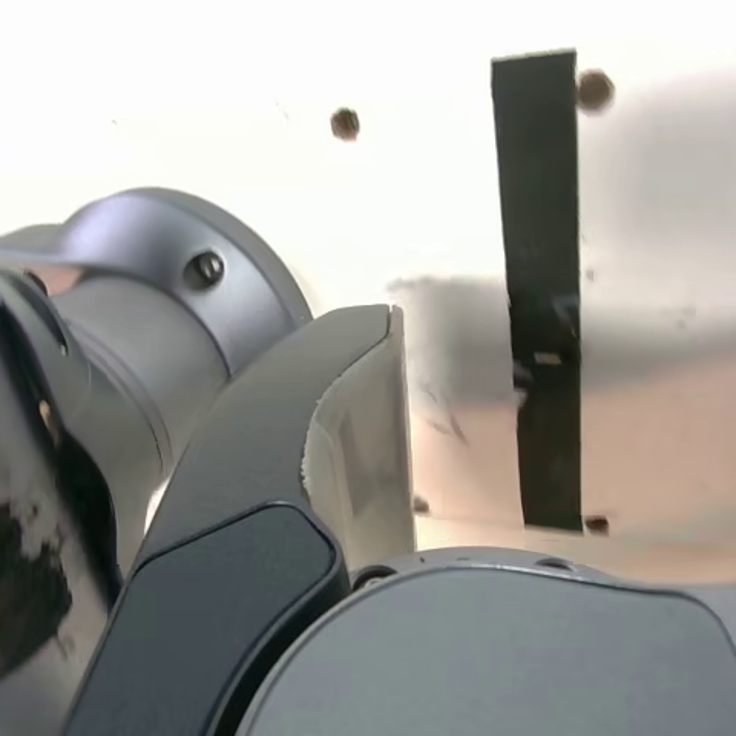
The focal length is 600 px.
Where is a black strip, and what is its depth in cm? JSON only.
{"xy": [532, 88], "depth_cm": 14.5}
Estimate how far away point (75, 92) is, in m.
0.19
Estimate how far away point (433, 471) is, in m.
0.22
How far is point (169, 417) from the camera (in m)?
0.17
